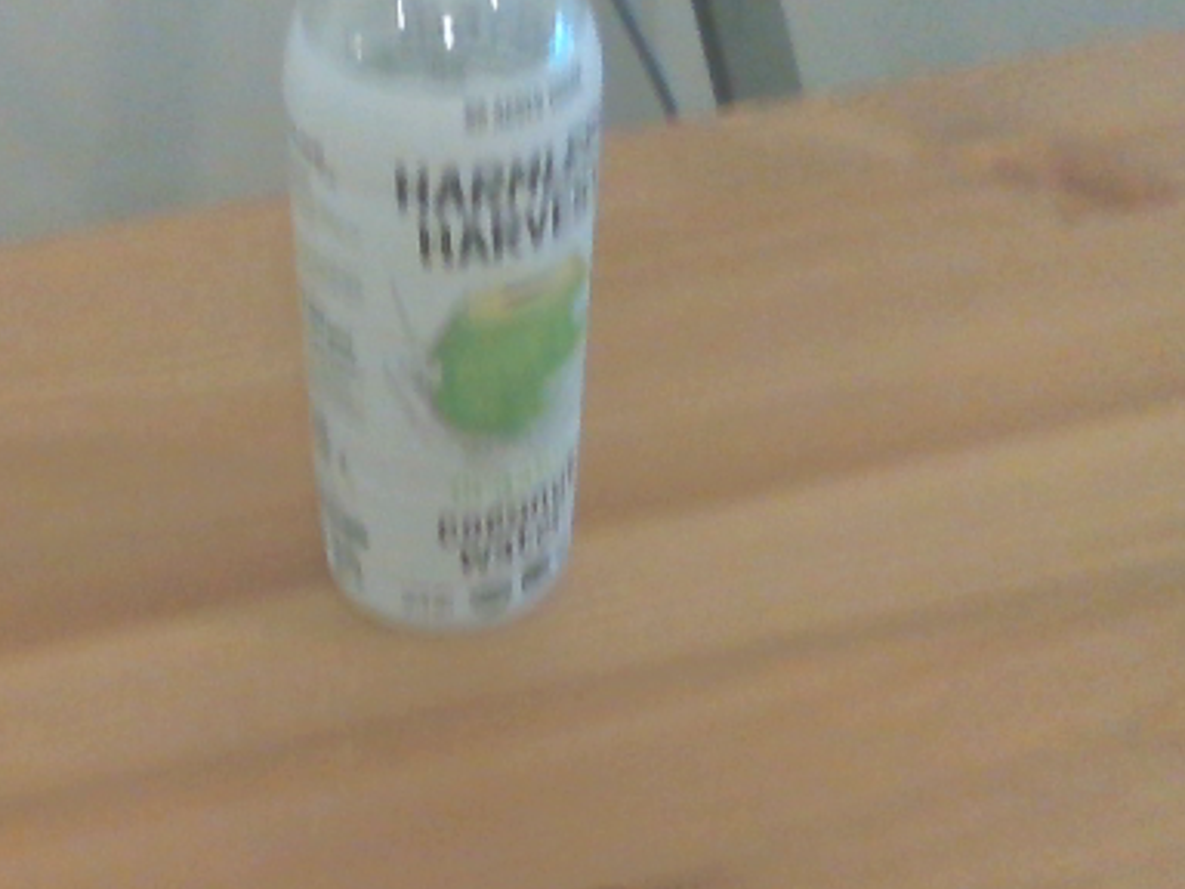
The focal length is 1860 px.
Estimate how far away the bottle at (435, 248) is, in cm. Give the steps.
True span ≈ 5.9 cm
Opposite edges: (297, 248), (590, 248)
Span in the image = 590 - 297 = 293 px
Distance = focal length · true span / span in the image = 1860 · 5.9 / 293 = 37.5 cm
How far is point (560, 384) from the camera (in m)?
0.40
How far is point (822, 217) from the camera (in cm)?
53.2
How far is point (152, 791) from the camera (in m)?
0.41
